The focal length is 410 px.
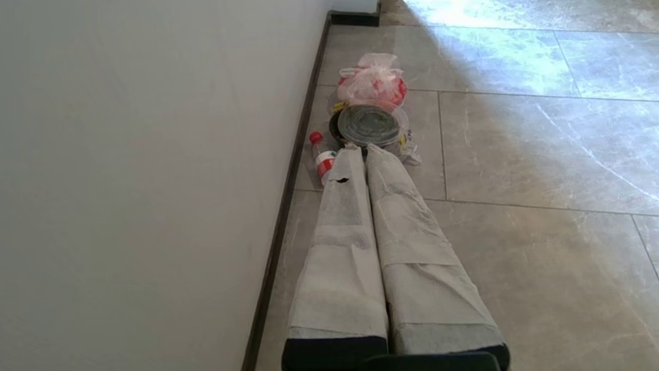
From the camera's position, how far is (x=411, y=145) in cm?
105.2

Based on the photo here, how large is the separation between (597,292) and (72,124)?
0.915 metres

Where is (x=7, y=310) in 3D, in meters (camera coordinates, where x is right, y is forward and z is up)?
(-0.182, 0.232, -0.071)

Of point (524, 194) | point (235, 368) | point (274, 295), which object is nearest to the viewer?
point (235, 368)

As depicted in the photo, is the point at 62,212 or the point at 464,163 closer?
the point at 62,212

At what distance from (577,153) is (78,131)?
111.3 centimetres

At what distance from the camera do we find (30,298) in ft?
0.815

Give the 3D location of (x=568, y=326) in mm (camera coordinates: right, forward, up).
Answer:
(444, 773, -262)

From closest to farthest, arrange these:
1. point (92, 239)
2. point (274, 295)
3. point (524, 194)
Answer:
point (92, 239) < point (274, 295) < point (524, 194)

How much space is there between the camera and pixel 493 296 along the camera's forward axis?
81.7 cm

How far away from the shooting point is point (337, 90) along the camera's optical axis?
114.2 centimetres

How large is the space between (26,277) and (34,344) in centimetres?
4.4

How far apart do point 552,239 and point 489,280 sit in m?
0.185

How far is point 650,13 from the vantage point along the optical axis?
1.478 m

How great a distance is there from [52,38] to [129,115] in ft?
0.301

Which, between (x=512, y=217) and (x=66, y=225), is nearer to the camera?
(x=66, y=225)

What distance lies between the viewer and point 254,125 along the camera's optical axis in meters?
0.693

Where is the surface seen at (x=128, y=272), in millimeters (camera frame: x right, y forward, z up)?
(-171, 351, -74)

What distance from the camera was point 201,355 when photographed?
0.529 meters

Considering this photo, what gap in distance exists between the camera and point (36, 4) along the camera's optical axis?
236 millimetres

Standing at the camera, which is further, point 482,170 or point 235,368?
point 482,170

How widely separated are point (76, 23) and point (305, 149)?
83.1 cm

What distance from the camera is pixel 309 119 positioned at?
117.6 centimetres
